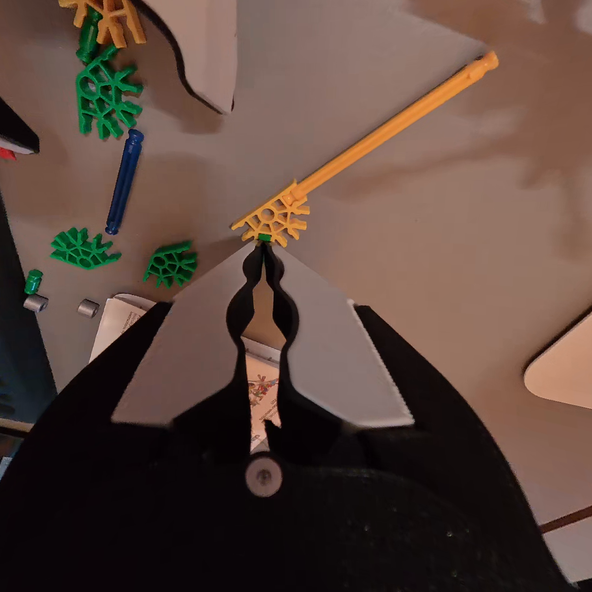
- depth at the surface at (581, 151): 0.131 meters
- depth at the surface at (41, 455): 0.056 meters
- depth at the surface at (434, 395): 0.074 meters
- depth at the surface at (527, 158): 0.133 meters
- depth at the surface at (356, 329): 0.088 meters
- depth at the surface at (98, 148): 0.129 meters
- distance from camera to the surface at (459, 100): 0.119 meters
